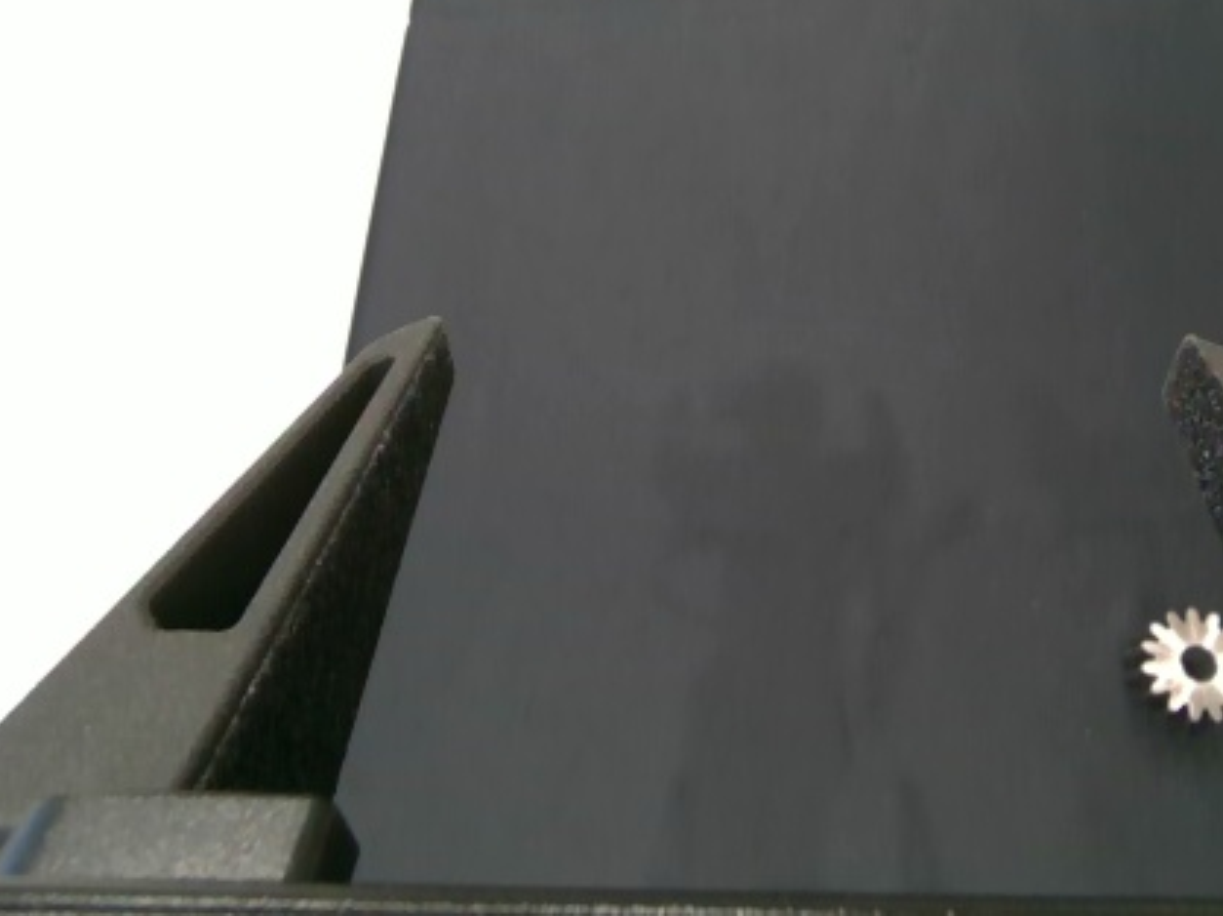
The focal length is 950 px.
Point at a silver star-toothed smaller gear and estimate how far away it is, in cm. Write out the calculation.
Pixel: (1203, 671)
Opposite edges: (1199, 618), (1199, 715)
Size in pixels = 715 - 618 = 97 px
Actual size ~ 4.6 cm
Depth = focal length * actual size / size in pixels = 950 * 4.6 / 97 = 45.1 cm
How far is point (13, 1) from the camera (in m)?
0.76
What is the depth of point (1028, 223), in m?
0.58
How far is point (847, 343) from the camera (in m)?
0.55
